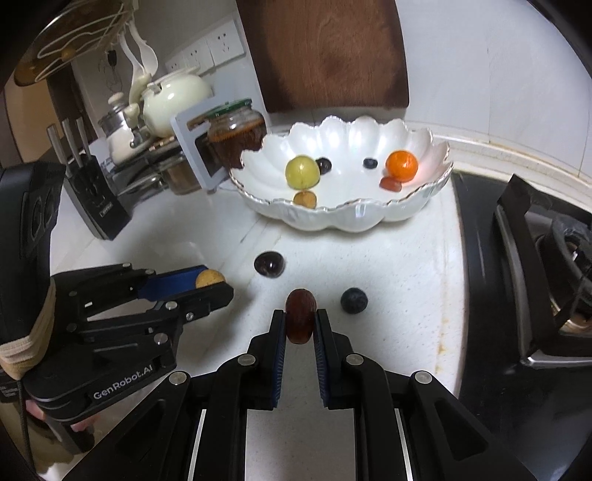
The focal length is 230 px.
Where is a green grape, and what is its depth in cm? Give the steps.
Pixel: (303, 174)
Edge pixels: (285, 175), (319, 169)
Size in the image = √((319 - 285)² + (175 - 169)²) = 35 px
Actual size ≈ 4.6 cm
Depth = focal length × actual size / size in the image = 230 × 4.6 / 35 = 30.2 cm
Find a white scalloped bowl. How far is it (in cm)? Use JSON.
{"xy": [352, 202], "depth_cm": 16.4}
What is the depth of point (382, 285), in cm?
19.2
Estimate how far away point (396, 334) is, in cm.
15.9
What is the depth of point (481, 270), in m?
0.167
